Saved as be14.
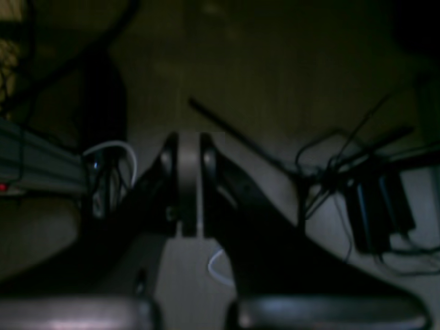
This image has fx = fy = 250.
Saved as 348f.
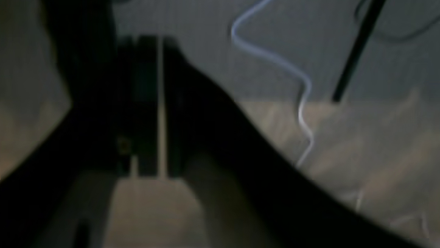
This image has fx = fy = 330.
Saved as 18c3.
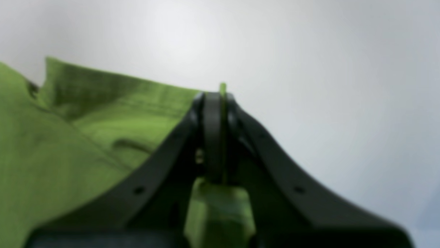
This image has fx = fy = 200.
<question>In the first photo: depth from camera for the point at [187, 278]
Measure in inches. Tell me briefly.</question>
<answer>The camera is 27 inches from the point at [187, 278].</answer>
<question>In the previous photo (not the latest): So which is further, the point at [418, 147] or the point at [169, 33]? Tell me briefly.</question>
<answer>The point at [418, 147] lies farther out.</answer>
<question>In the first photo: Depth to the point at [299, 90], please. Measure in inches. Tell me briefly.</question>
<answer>Its depth is about 30 inches.</answer>
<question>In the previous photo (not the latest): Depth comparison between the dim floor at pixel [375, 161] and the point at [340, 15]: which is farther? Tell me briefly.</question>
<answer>The dim floor at pixel [375, 161], it's more distant.</answer>
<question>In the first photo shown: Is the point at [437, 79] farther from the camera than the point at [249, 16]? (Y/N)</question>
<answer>Y</answer>
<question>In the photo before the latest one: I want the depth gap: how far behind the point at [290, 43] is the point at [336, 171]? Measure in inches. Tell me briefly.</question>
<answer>Roughly 11 inches farther from the camera.</answer>
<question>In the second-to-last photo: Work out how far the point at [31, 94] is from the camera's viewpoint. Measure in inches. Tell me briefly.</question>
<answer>Somewhere near 26 inches.</answer>
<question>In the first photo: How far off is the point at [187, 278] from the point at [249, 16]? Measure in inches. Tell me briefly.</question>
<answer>Estimated: 31 inches.</answer>
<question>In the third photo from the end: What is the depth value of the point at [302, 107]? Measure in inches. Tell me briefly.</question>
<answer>I'd say 30 inches.</answer>
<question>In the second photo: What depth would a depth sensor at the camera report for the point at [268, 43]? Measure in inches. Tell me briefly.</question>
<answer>Somewhere near 28 inches.</answer>
